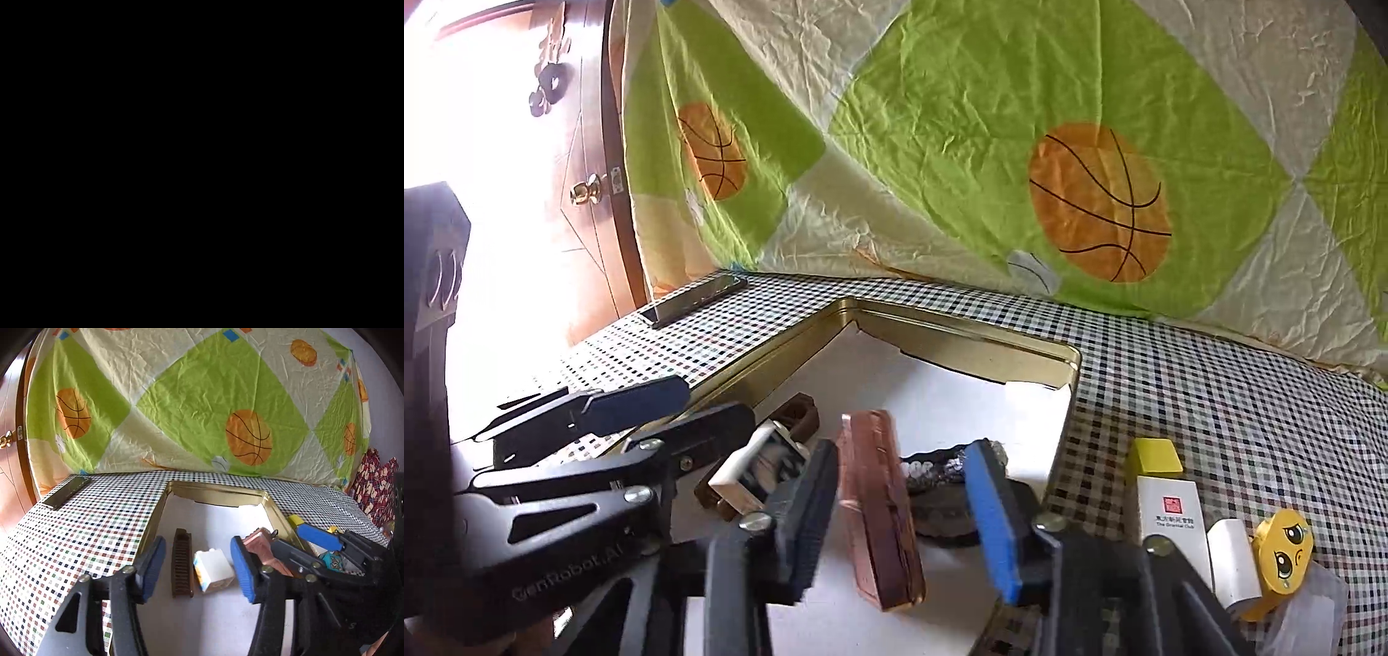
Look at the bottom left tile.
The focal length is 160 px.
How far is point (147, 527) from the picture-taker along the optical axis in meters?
0.181

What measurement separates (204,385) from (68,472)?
48.7 centimetres

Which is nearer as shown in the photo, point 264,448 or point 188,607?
point 188,607

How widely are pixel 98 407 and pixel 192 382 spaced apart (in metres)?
0.251

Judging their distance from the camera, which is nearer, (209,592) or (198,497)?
(209,592)

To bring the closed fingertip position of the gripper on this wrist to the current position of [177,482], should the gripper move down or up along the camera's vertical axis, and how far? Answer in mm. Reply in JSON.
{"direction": "up", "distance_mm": 68}

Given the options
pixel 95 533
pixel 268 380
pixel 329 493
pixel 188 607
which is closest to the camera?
pixel 188 607

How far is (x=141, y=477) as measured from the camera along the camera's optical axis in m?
0.404

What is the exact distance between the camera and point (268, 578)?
66 millimetres

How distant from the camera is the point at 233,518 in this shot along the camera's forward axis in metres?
0.277

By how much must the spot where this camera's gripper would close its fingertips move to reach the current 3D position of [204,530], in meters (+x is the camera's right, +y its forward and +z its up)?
(0.012, 0.110, -0.013)

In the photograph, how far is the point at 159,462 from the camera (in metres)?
0.422

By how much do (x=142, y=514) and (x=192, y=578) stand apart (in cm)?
16.1

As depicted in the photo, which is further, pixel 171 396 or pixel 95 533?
pixel 171 396

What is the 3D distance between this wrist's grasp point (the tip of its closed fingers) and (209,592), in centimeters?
7.2

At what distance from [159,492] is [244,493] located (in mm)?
185

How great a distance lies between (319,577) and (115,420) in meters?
0.471

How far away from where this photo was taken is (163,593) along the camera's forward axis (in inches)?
5.54

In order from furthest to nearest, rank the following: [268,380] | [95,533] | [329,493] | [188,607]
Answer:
[329,493], [268,380], [95,533], [188,607]

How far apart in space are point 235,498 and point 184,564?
0.179 metres

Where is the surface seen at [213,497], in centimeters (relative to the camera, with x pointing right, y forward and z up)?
(3.1, 30.3, 0.5)

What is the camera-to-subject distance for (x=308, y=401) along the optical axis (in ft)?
1.055

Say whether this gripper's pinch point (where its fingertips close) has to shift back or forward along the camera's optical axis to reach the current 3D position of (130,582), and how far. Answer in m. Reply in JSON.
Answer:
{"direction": "back", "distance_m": 0.067}

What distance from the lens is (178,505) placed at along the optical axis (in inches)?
10.88

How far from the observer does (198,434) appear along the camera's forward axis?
1.219 feet

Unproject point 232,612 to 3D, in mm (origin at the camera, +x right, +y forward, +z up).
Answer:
(38, 129, -119)

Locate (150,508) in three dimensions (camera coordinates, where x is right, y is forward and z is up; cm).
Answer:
(-9.0, 29.0, -1.5)
